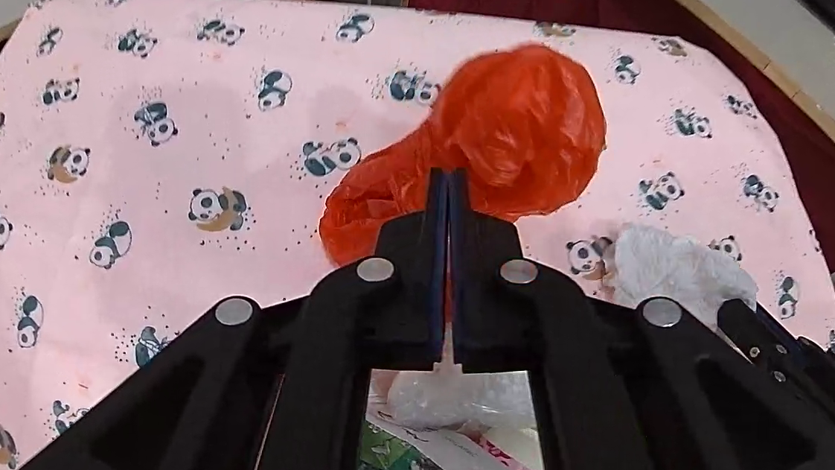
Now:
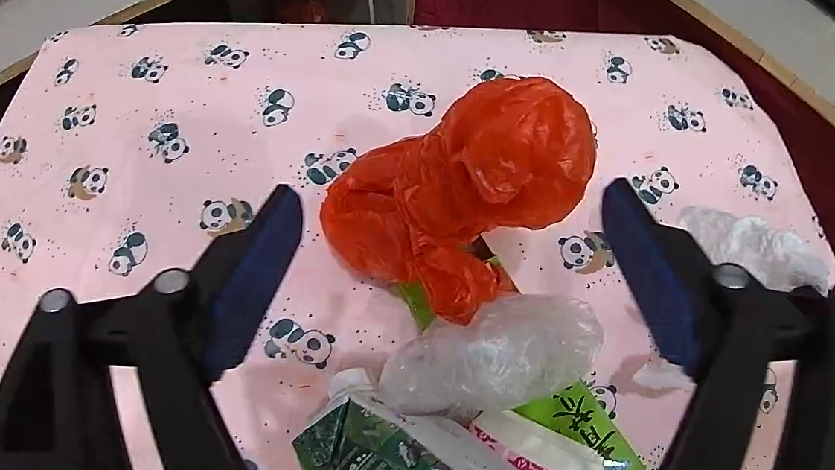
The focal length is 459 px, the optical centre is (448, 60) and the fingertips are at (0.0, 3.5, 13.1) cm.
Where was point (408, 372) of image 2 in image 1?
[421, 388]
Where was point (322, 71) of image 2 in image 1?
[322, 52]
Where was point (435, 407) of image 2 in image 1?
[446, 422]
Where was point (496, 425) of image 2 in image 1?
[508, 441]
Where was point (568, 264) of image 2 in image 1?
[575, 269]
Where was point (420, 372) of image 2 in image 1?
[434, 389]
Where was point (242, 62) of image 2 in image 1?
[237, 39]
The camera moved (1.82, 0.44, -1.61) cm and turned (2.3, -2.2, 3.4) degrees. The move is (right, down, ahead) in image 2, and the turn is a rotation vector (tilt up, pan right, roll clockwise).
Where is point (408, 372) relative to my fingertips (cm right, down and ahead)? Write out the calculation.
In image 1: (421, 388)
Lens distortion: too large to triangulate
Estimated depth ≈ 14.9 cm
Right of the camera ≈ -1.6 cm
Down from the camera ≈ 12.2 cm
From the fingertips = (right, down, depth) − fingertips = (-1.6, 12.2, 14.9) − (0.0, 3.5, 13.1) = (-1.6, 8.7, 1.8) cm
If I closed now, would that point be between the fingertips? no
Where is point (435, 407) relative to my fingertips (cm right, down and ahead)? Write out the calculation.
In image 1: (446, 422)
Lens distortion: too large to triangulate
Estimated depth ≈ 14.1 cm
Right of the camera ≈ -0.5 cm
Down from the camera ≈ 13.5 cm
From the fingertips = (right, down, depth) − fingertips = (-0.5, 13.5, 14.1) − (0.0, 3.5, 13.1) = (-0.5, 10.0, 1.0) cm
If I closed now, would that point be between the fingertips? no
